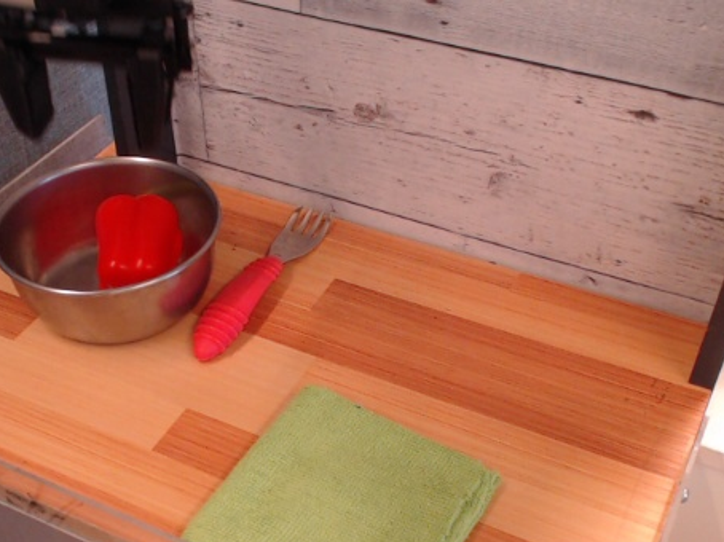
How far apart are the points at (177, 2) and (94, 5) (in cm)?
3.5
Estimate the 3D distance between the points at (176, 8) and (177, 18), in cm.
0.5
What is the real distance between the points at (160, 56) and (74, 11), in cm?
3.9
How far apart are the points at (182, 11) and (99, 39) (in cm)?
4.4
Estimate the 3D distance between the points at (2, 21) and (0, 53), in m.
0.014
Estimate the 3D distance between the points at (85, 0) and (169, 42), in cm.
4.1
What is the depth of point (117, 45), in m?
0.427
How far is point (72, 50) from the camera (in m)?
0.430
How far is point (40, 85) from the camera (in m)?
0.457
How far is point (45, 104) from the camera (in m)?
0.466
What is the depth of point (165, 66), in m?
0.428
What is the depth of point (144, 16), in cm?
41.0
